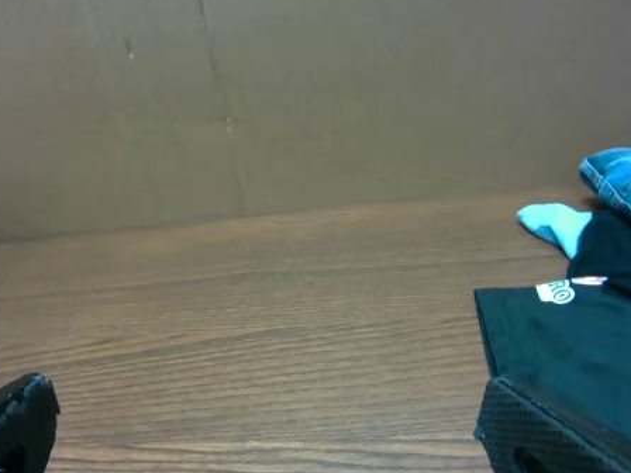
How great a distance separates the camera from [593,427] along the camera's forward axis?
0.242 feet

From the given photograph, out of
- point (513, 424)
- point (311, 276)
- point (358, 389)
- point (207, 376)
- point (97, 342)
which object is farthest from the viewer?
point (311, 276)

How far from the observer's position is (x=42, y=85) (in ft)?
1.810

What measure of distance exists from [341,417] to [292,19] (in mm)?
431

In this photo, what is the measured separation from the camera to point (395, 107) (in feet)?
1.878

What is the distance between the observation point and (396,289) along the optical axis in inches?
17.55

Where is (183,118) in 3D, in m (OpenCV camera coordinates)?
(-0.171, -0.152, 0.575)

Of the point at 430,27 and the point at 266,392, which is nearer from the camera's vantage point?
the point at 266,392

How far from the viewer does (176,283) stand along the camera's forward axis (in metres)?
0.496

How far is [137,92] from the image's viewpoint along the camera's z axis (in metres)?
0.558

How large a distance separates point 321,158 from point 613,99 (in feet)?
1.142

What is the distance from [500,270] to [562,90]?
25.8 cm

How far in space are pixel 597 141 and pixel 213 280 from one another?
0.497 metres

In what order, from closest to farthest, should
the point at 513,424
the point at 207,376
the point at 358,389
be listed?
the point at 513,424, the point at 358,389, the point at 207,376

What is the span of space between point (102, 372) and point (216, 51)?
38.2cm

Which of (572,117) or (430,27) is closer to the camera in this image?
(430,27)

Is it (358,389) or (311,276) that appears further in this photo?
(311,276)

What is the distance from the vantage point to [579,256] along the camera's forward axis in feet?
1.440

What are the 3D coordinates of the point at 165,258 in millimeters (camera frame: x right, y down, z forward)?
(-187, 27, 551)

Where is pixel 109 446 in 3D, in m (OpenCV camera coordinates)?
(-0.145, 0.148, 0.307)

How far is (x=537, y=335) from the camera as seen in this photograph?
1.182ft

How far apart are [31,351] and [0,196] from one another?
0.335 meters

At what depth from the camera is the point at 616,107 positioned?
57.6 centimetres
